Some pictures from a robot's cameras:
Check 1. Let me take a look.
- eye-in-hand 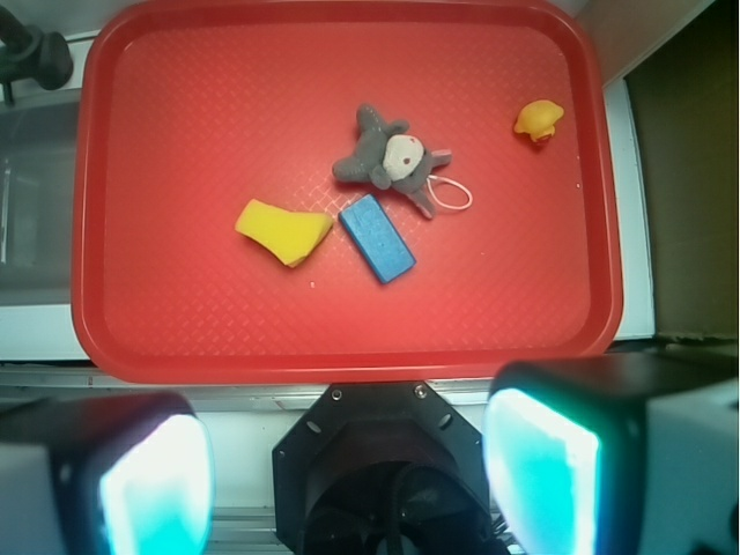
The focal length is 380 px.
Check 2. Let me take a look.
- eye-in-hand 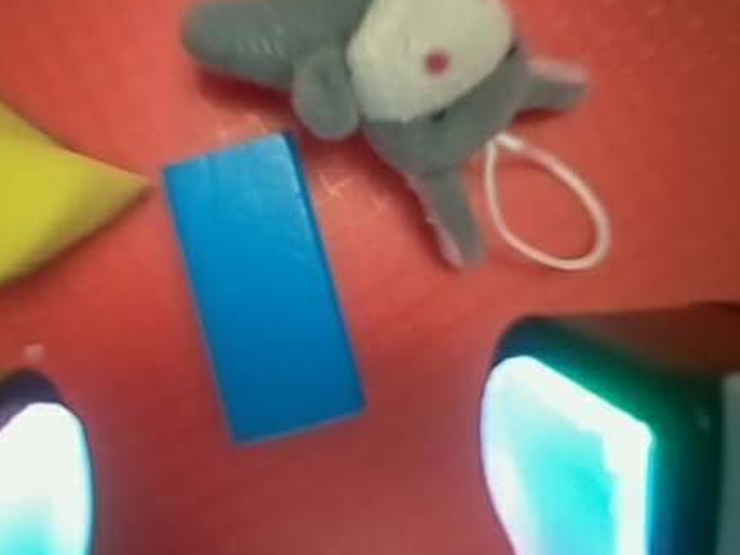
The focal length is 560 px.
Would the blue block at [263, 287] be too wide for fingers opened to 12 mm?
Yes

